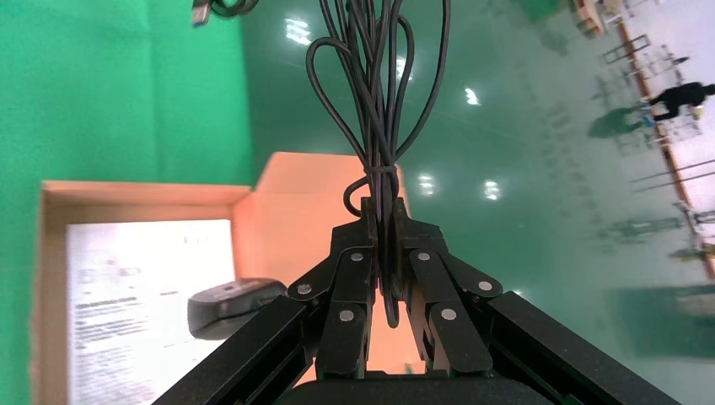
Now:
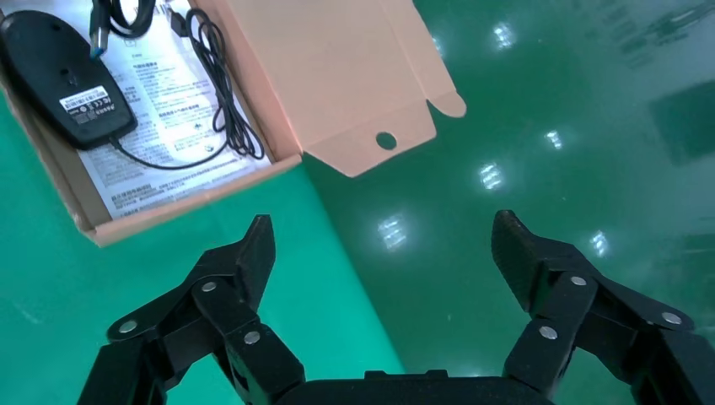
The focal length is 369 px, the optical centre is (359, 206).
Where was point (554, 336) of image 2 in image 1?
on the gripper
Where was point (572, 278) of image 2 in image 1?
on the gripper
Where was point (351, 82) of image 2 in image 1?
hidden
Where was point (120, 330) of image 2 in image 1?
on the gripper
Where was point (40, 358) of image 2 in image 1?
out of view
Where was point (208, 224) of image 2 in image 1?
out of view
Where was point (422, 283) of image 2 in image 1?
out of view
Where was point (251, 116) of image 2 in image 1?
hidden
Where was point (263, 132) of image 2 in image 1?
hidden
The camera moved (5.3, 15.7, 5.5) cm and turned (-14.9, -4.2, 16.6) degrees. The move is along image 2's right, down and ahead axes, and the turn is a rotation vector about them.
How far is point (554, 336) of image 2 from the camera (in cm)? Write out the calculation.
Match in image 1: it moves with the camera, so can't triangulate
Depth by eye ≈ 8.1 cm
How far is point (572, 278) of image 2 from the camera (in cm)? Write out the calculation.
Match in image 1: it moves with the camera, so can't triangulate
Depth by eye ≈ 10.2 cm
